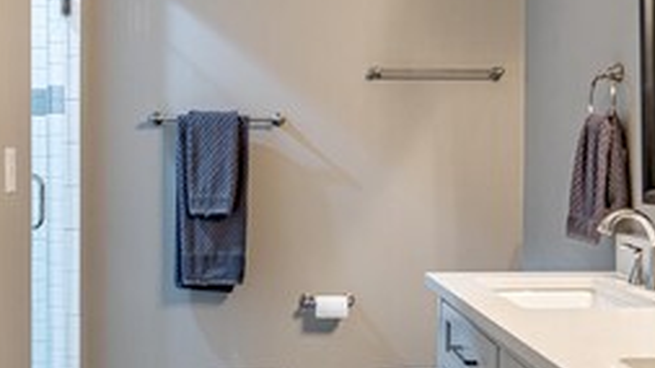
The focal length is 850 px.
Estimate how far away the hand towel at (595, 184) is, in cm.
233.6
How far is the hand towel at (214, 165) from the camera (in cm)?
303.1
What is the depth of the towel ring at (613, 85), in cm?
237.7
